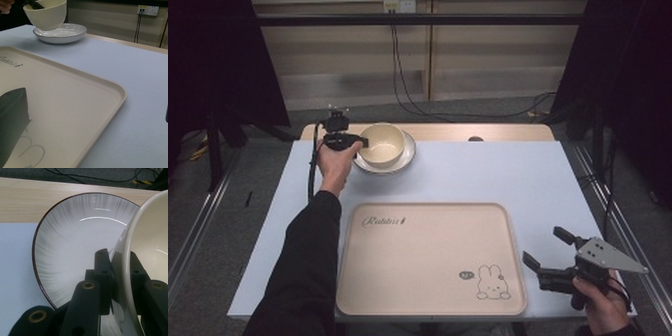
**Question:** Give me the difference in range between pixel x=28, y=216 and the plate at x=77, y=244, the first being farther. Roughly is fine. Write numbers in words.
**Answer:** Three centimetres

**Question:** Figure out the depth difference between pixel x=25, y=294 and the closer pixel x=146, y=298
Roughly is fine. Write numbers in words.
**Answer:** Ten centimetres

**Question:** At what distance from the camera does pixel x=96, y=196 appear? Roughly is fine. Write numbers in words.
**Answer:** Twenty-one centimetres

**Question:** When you look at this picture and think about how far things are from the camera, which would you say is nearer, pixel x=10, y=305 or pixel x=159, y=318?
**Answer:** Pixel x=159, y=318

**Question:** What depth does the camera see pixel x=89, y=253 at? Roughly is fine. Write numbers in words.
**Answer:** Nineteen centimetres

**Question:** Estimate the distance that separates the plate at x=77, y=244 and pixel x=10, y=305. Roughly is fine. Write numbers in words.
**Answer:** Ten centimetres

**Question:** dist pixel x=28, y=216 to pixel x=96, y=196? Roughly is fine. Write numbers in words.
**Answer:** Ten centimetres

